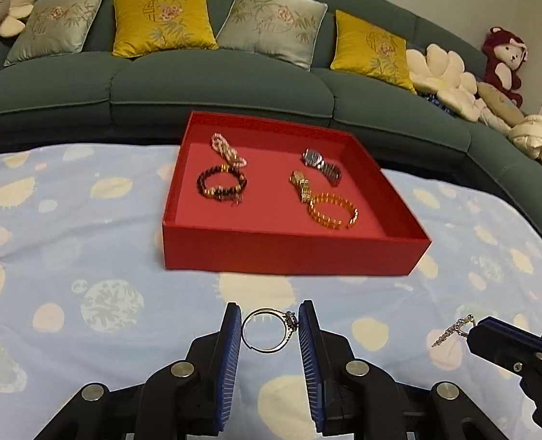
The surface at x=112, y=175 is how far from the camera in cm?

32.6 cm.

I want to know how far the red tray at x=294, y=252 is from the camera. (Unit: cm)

24.1 cm.

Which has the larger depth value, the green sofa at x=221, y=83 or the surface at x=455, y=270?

The green sofa at x=221, y=83.

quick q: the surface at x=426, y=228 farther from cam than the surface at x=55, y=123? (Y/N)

N.

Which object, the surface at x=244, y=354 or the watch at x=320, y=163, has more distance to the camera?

The watch at x=320, y=163.

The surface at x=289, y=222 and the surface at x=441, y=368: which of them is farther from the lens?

The surface at x=289, y=222.

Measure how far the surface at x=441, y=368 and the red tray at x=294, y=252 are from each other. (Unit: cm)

16.8 cm.

